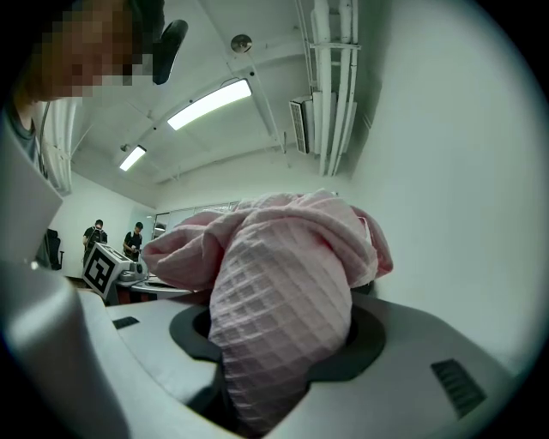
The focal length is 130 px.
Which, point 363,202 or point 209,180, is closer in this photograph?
point 363,202

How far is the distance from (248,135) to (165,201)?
3498 millimetres

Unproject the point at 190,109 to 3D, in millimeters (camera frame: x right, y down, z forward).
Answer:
(-928, -1205, 1023)

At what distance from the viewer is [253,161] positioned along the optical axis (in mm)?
2839

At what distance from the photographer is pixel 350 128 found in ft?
4.544

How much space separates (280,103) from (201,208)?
8.949 feet

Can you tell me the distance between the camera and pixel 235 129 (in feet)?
6.919

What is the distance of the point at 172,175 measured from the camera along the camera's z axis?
9.717 ft

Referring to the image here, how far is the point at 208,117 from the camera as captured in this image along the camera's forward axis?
1771mm

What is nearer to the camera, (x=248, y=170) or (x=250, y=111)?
(x=250, y=111)

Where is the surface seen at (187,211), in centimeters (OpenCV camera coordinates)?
(-224.2, -20.1, 295.2)

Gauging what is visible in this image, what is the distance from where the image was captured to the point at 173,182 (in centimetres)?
368.4

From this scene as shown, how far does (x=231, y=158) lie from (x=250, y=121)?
4.496 ft

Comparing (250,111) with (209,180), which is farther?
(209,180)

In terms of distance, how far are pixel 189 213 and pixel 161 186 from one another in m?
2.502

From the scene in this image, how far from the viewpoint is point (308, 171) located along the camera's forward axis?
7.768 ft

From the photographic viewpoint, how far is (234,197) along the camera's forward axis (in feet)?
8.973

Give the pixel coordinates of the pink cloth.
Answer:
(283,292)
